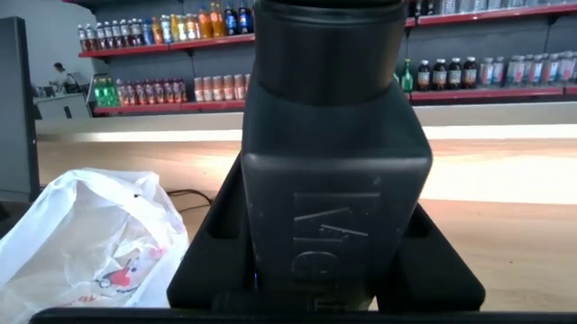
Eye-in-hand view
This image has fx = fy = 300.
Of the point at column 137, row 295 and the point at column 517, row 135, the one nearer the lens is the point at column 137, row 295.
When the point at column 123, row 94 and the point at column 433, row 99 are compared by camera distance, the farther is the point at column 123, row 94.
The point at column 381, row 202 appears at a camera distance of 0.06 meters.
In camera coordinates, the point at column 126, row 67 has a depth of 2.22 meters.
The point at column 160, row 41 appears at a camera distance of 1.94 meters.
